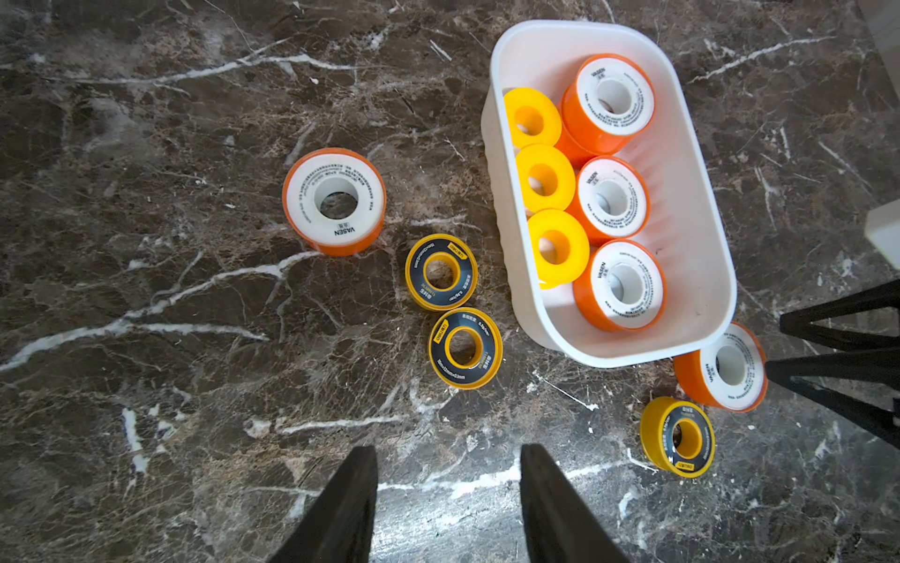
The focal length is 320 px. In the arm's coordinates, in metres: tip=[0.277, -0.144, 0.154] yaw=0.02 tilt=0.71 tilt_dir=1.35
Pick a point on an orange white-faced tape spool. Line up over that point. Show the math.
Orange white-faced tape spool: pixel (333, 171)
Going straight down, the gripper lands at: (408, 398)
Error right in the picture ≈ -0.060 m
Error up in the picture ≈ 0.154 m
Picture right, in the arm's axes = (cos(yaw), sin(yaw)) = (cos(0.02), sin(0.02)) = (1.000, 0.020)
Picture up, in the arm's axes = (-sin(yaw), cos(yaw)) = (-0.020, 1.000)
Move = error right × picture right + error up × picture up = -0.060 × (1.000, 0.020) + 0.154 × (-0.020, 1.000) = (-0.063, 0.153) m
Target = tip + move = (0.277, -0.144) + (-0.063, 0.153) = (0.214, 0.009) m
Distance to move = √((-0.063)² + 0.153²) = 0.165 m
Lined up already (within 0.02 m)? 0.165 ≥ 0.02, so no
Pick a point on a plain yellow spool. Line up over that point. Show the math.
Plain yellow spool: pixel (554, 225)
Going straight down, the gripper lands at: (408, 398)
Error right in the picture ≈ 0.112 m
Error up in the picture ≈ 0.124 m
Picture right, in the arm's axes = (cos(yaw), sin(yaw)) = (cos(0.02), sin(0.02)) = (1.000, 0.020)
Picture up, in the arm's axes = (-sin(yaw), cos(yaw)) = (-0.020, 1.000)
Move = error right × picture right + error up × picture up = 0.112 × (1.000, 0.020) + 0.124 × (-0.020, 1.000) = (0.110, 0.126) m
Target = tip + move = (0.277, -0.144) + (0.110, 0.126) = (0.387, -0.018) m
Distance to move = √(0.110² + 0.126²) = 0.167 m
Lined up already (within 0.02 m)? 0.167 ≥ 0.02, so no
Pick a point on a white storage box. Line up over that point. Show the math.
White storage box: pixel (542, 51)
Going straight down, the gripper lands at: (408, 398)
Error right in the picture ≈ 0.102 m
Error up in the picture ≈ 0.258 m
Picture right, in the arm's axes = (cos(yaw), sin(yaw)) = (cos(0.02), sin(0.02)) = (1.000, 0.020)
Picture up, in the arm's axes = (-sin(yaw), cos(yaw)) = (-0.020, 1.000)
Move = error right × picture right + error up × picture up = 0.102 × (1.000, 0.020) + 0.258 × (-0.020, 1.000) = (0.097, 0.260) m
Target = tip + move = (0.277, -0.144) + (0.097, 0.260) = (0.374, 0.116) m
Distance to move = √(0.097² + 0.260²) = 0.278 m
Lined up already (within 0.02 m)? 0.278 ≥ 0.02, so no
